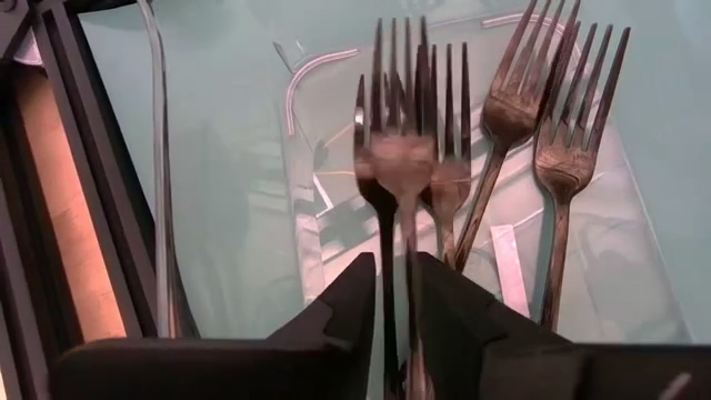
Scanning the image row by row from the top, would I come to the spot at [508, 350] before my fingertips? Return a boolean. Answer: False.
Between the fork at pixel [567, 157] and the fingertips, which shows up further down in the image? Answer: The fingertips.
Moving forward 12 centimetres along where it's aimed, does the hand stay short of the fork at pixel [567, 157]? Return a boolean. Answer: False
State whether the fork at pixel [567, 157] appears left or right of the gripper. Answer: Right.
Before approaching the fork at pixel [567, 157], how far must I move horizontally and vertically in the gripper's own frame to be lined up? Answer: Right: 8.1 centimetres, up: 2.1 centimetres.
